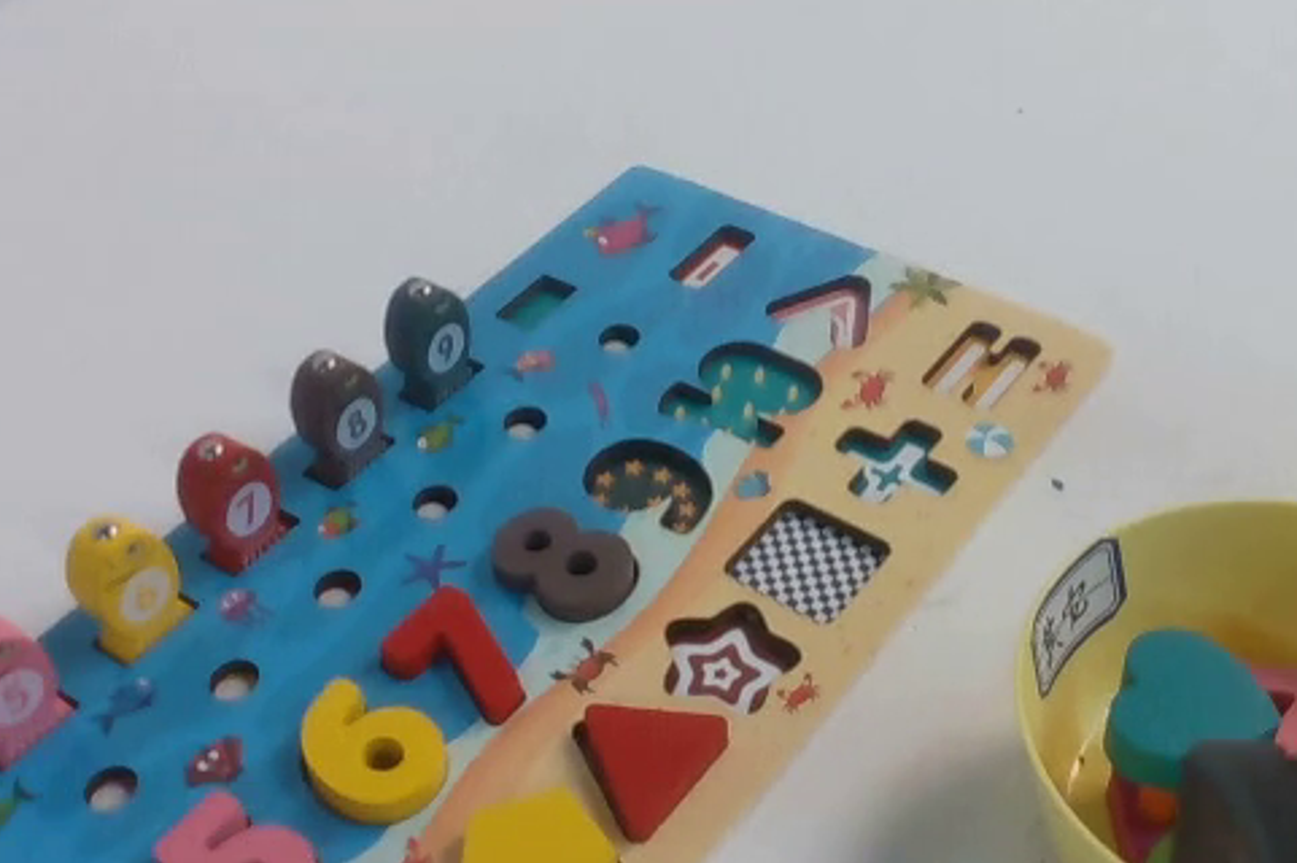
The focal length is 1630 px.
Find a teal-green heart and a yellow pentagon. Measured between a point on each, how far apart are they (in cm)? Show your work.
Teal-green heart: pixel (1190, 691), depth: about 35.5 cm
Yellow pentagon: pixel (537, 858), depth: about 36.1 cm
Gap in the image plane: about 14.6 cm
Depth gap = 36.1 - 35.5 = 0.6 cm
Total distance = sqrt(gap in the image plane^2 + depth gap^2) = sqrt(14.6^2 + 0.6^2) = 14.6 cm
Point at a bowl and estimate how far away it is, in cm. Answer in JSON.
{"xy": [1292, 583], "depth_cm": 38.1}
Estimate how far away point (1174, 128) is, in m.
0.58
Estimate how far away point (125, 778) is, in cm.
41.2
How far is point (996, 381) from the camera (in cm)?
49.0
